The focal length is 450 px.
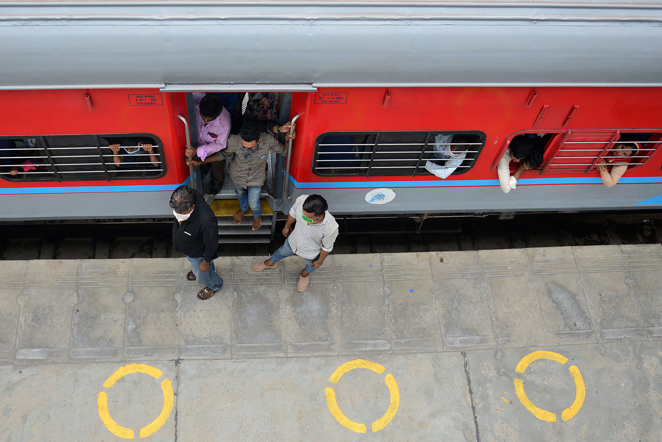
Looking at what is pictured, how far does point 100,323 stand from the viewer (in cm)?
479

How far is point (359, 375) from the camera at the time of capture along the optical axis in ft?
15.5

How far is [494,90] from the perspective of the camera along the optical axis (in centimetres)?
387

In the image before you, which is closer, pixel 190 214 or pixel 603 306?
pixel 190 214

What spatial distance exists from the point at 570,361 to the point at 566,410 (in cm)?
53

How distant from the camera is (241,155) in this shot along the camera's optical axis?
427 cm

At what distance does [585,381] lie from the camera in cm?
490

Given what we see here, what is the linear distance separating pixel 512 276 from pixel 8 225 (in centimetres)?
666

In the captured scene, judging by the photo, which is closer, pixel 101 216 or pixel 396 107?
pixel 396 107

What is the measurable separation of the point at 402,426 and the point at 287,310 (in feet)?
5.53

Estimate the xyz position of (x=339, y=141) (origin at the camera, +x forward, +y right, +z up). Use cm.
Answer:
(437, 8, 77)

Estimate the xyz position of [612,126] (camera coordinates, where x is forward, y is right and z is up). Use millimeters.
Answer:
(4266, 2667, 888)

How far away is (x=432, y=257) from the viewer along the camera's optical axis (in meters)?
5.41

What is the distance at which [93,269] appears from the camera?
5.04m

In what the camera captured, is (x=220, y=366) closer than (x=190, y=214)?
No

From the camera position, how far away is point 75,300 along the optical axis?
4.88 metres

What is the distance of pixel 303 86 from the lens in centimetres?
353

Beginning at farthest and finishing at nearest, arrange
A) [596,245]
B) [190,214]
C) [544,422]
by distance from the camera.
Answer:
[596,245], [544,422], [190,214]

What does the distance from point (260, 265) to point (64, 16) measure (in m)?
2.96

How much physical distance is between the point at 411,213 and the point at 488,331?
5.22 feet

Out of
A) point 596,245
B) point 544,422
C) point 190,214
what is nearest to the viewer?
point 190,214

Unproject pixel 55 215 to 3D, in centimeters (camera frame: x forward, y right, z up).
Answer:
(469, -287, 6)

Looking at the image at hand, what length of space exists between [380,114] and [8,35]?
2.84 meters
